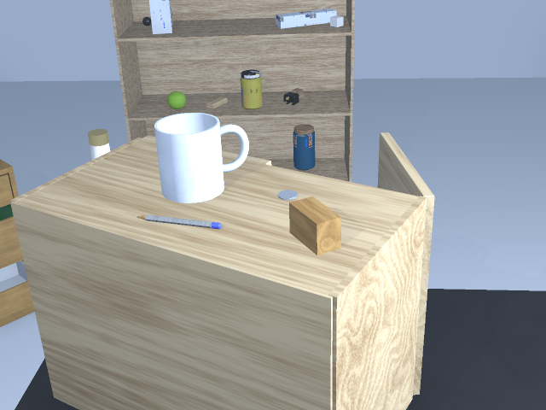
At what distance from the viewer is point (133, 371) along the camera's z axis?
0.86m

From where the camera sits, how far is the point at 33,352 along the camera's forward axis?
8.278 feet

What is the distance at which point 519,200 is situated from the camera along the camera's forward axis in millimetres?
3473

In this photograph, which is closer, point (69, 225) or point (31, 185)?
point (69, 225)

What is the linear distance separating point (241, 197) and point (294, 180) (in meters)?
0.08

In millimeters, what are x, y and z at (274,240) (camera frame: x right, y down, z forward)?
(1, 38, 746)

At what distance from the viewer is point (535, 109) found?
4.65m

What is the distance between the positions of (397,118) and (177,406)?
12.954ft

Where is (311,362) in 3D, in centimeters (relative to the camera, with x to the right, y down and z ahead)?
(3.8, 15.5, 69.2)

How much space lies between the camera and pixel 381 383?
82.3cm

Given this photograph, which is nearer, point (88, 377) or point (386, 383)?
point (386, 383)

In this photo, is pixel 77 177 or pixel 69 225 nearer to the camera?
pixel 69 225

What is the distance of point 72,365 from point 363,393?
395 millimetres

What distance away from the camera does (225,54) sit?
249.1 cm

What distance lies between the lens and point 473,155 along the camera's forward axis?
399.2 centimetres

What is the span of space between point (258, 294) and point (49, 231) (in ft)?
0.96

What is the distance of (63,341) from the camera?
91.5 cm
